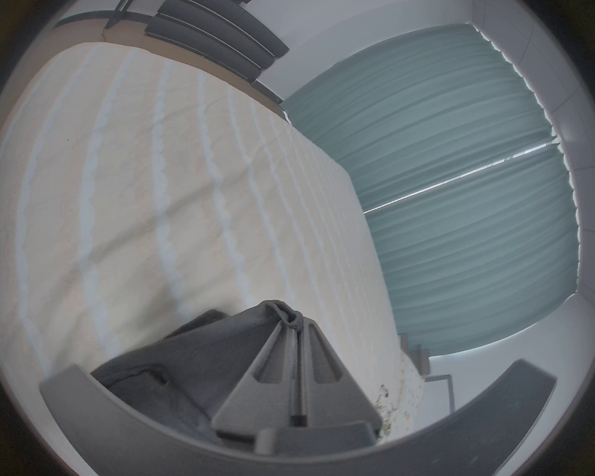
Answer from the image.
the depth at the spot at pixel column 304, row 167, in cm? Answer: ~48.7 centimetres
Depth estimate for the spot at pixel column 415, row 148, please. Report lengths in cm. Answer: ~107.1 centimetres
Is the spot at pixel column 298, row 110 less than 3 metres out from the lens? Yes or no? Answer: yes
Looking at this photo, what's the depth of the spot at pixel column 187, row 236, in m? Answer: ~0.155 metres
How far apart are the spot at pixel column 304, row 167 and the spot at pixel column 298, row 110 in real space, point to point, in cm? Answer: ~170.6 centimetres
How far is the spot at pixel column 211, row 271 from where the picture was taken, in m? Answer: ~0.165 metres
